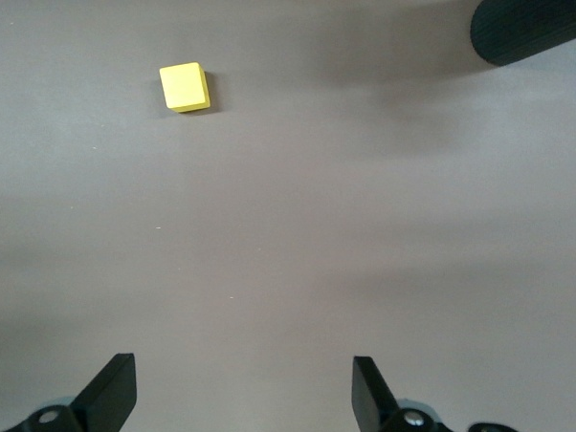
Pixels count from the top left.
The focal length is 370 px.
Prompt: How far does the hand have to reach forward to get level with the yellow block at (184, 81), in inches?
Response: about 12.5in

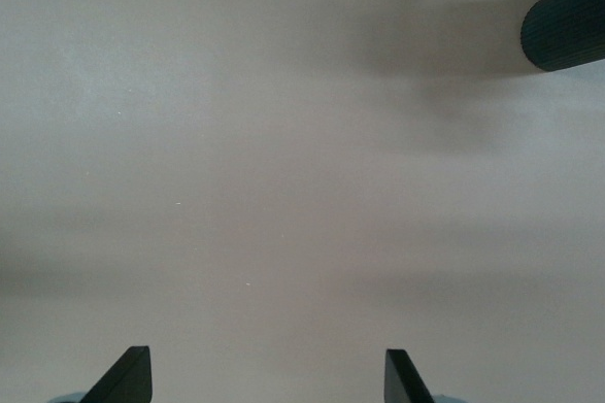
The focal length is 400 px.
Prompt: How far does the hand have to reach forward to get level with the black cylinder at (574, 27), in inches?
Response: about 10.2in

